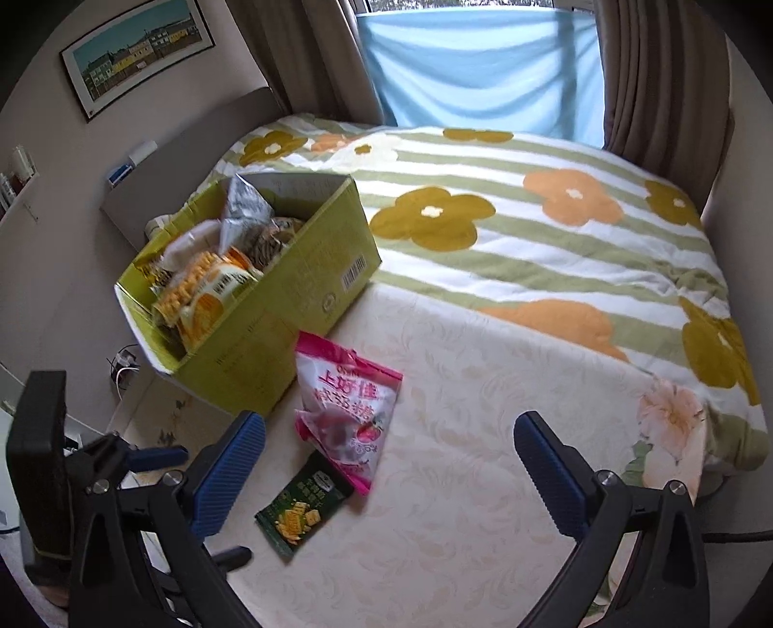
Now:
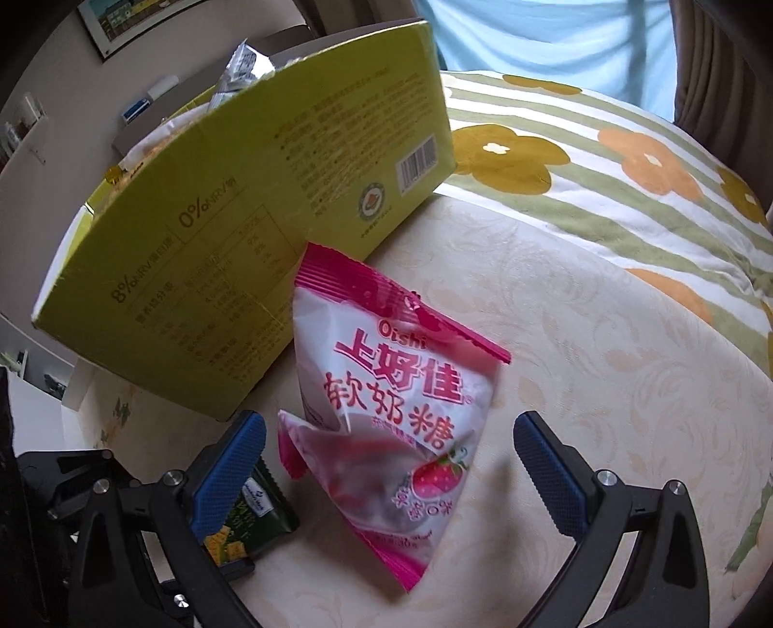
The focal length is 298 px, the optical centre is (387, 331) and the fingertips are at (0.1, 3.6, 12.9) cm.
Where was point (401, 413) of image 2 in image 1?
[348, 404]
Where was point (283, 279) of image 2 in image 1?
[289, 348]
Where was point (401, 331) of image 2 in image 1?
[347, 369]
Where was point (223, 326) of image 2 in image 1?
[262, 372]
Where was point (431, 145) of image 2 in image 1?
[361, 259]
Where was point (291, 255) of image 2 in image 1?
[292, 337]
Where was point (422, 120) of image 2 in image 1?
[353, 248]
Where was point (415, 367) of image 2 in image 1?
[354, 385]
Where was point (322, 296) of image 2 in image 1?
[308, 356]
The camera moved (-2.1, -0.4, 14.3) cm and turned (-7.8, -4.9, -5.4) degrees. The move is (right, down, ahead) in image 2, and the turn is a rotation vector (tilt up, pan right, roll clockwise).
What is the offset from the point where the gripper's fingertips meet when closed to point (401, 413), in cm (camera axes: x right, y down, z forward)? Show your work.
Same point in image 1: (348, 404)
Lens distortion: small
Without the rotation = (348, 404) rotated by (7.8, 4.9, 5.4) degrees = (370, 359)
Shift in y = 359 − 413 = -54 px
Pixels from centre = 359 − 331 = 28 px
Depth = (focal length × move down − pixels from centre × move ahead) / shift = (298 × (-0.4) − 28 × 14.3) / (-54) = (-119.2 − 400.4) / (-54) = -519.6 / (-54) = 9.6 cm
Right of the camera = (x − centre x) × depth / focal length = (401 − 387) × 9.6 / 298 = 0.5 cm
Down from the camera = (y − centre y) × depth / focal length = (413 − 331) × 9.6 / 298 = 2.6 cm
Offset = (right, down, depth) − fingertips = (0.5, 2.6, 9.6) − (0.1, 3.6, 12.9) = (0.4, -1.0, -3.3) cm
Between the fingers? maybe
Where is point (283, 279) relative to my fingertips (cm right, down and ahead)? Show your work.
Same point in image 1: (289, 348)
Lens distortion: too large to triangulate
Estimated depth ≈ 12.7 cm
Right of the camera ≈ -4.7 cm
Down from the camera ≈ -2.3 cm
Offset = (right, down, depth) − fingertips = (-4.7, -2.3, 12.7) − (0.1, 3.6, 12.9) = (-4.8, -5.9, -0.2) cm
Between the fingers? no
